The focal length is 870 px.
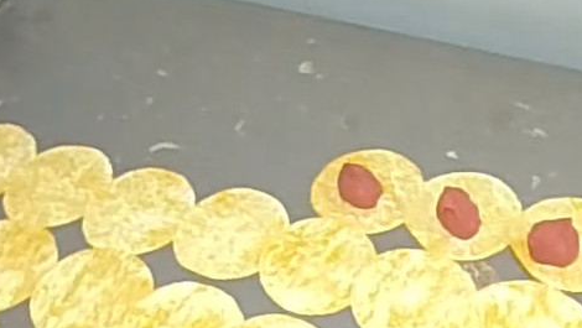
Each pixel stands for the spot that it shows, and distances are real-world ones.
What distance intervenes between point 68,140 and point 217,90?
12.8 centimetres

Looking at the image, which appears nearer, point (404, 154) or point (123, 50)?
point (404, 154)

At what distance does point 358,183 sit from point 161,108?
197 mm

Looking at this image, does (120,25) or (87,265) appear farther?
(120,25)

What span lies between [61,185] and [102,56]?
15.7 cm

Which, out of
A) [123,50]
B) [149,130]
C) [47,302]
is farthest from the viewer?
[123,50]

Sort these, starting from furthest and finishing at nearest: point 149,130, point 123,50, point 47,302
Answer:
point 123,50, point 149,130, point 47,302

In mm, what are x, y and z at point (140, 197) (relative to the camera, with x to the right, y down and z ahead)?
(-115, 26, 684)

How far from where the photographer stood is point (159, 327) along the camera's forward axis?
0.601 m

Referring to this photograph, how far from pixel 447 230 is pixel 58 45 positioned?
41.5cm

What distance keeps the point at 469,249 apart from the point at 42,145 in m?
0.359

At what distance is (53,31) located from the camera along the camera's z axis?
33.16 inches

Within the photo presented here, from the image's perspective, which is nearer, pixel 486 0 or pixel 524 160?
pixel 524 160

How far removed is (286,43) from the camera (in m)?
0.784

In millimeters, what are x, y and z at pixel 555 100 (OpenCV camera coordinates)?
(215, -52, 697)

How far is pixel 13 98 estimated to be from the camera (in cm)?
78.0

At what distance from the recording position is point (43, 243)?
663mm

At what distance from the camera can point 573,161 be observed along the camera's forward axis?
2.143ft

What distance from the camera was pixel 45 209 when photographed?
0.683 meters

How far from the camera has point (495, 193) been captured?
0.642m

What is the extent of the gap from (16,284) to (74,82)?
0.211m

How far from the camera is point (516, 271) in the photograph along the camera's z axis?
1.951 ft

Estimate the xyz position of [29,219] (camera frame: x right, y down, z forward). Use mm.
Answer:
(-198, 43, 681)
